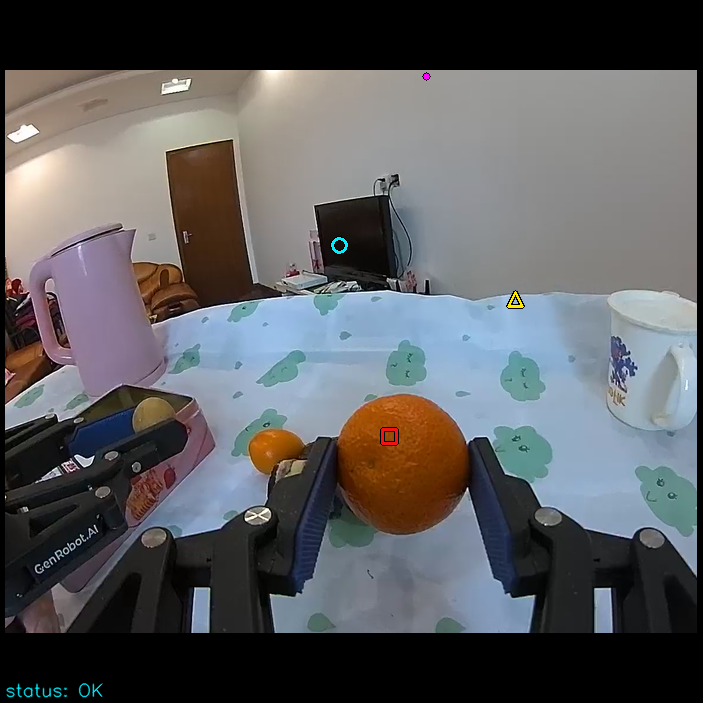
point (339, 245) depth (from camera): 85.6 inches
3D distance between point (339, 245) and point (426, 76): 44.8 inches
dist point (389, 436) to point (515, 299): 12.8 inches
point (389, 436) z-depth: 4.2 inches
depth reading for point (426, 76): 52.2 inches
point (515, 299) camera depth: 14.5 inches
